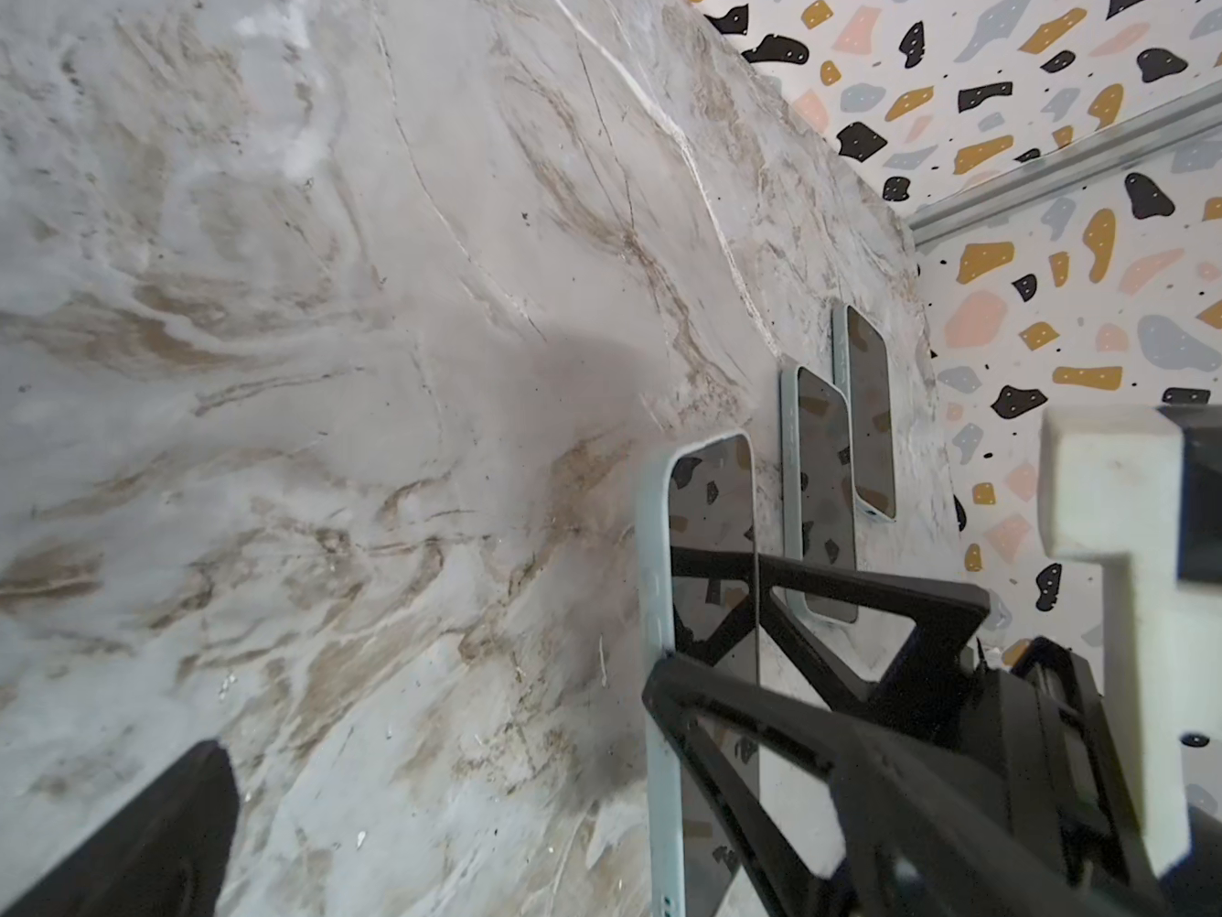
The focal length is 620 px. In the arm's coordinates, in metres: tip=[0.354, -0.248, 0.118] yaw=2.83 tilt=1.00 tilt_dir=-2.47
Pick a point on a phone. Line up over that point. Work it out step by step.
Phone: at (693, 501)
Going straight down, the gripper lands at: (273, 719)
Gap right in the image ≈ 0.101 m
Gap up in the image ≈ 0.059 m
Image right, in the arm's axes = (cos(yaw), sin(yaw)) = (cos(2.83), sin(2.83)) = (-0.952, 0.307)
Image up, in the arm's axes = (-sin(yaw), cos(yaw)) = (-0.307, -0.952)
Move = gap right × image right + gap up × image up = 0.101 × (-0.952, 0.307) + 0.059 × (-0.307, -0.952) = (-0.114, -0.025) m
Goal = tip + move = (0.354, -0.248) + (-0.114, -0.025) = (0.240, -0.273) m
Distance to move = √((-0.114)² + (-0.025)²) = 0.117 m
Already lined up (within 0.02 m)? 0.117 ≥ 0.02, so no
